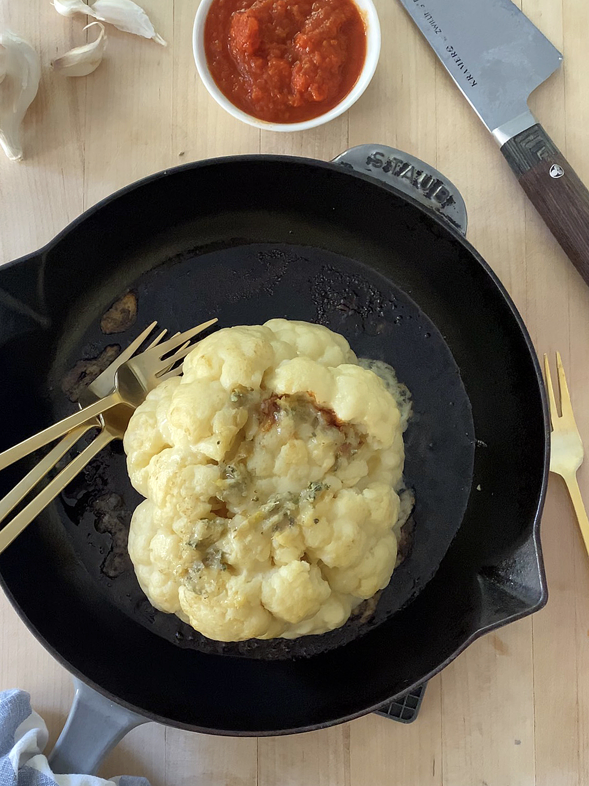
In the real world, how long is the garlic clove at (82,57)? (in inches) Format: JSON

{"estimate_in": 1.3}

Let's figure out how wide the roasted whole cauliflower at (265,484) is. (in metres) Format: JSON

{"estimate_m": 0.155}

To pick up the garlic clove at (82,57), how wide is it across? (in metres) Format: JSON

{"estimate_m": 0.016}

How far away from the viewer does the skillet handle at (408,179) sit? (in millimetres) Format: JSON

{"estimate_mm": 511}

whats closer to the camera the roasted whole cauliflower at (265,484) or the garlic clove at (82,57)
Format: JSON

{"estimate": "roasted whole cauliflower"}

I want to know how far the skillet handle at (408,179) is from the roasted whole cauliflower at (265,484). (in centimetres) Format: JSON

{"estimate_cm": 18.4}

